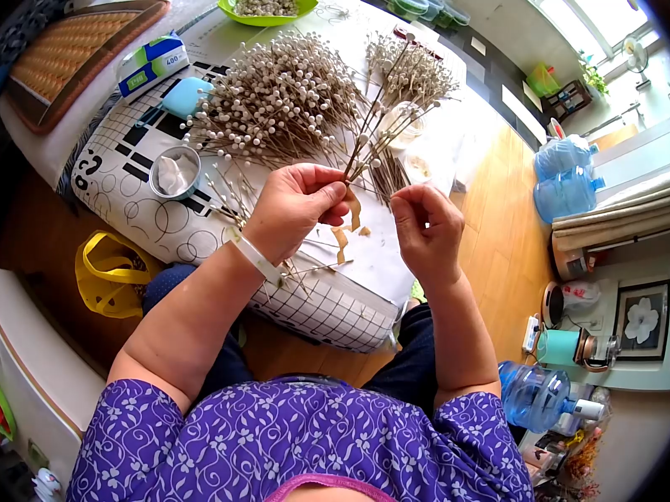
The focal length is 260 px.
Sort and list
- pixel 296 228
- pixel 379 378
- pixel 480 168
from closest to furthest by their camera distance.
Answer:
pixel 296 228 < pixel 379 378 < pixel 480 168

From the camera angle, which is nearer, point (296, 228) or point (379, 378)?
point (296, 228)

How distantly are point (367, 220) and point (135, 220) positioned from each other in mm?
373

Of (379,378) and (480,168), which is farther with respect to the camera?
(480,168)

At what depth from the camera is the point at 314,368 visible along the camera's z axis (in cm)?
75.3

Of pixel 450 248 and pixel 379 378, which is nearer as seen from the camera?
pixel 450 248

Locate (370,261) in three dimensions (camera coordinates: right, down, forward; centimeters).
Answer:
(5.4, 1.6, 39.6)

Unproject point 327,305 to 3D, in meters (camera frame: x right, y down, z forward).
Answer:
(-0.011, 0.079, 0.367)

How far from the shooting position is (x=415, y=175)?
0.440 meters

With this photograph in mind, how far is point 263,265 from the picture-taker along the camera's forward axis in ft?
0.721

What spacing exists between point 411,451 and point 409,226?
219 mm

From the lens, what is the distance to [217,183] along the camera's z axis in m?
0.347

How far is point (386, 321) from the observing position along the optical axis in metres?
0.397

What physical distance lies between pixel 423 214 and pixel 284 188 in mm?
141

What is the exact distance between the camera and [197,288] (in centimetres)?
21.4

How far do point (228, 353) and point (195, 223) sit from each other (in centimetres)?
19.0

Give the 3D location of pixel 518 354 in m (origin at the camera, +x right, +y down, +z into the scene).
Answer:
(0.894, 0.500, 0.931)

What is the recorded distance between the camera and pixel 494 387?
27.5 cm

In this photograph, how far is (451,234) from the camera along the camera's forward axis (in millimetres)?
229

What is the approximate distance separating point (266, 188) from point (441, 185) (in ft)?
1.182

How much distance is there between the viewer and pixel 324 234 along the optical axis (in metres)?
0.381

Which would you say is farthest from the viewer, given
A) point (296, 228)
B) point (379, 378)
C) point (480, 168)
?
point (480, 168)

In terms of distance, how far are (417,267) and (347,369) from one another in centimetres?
64.3
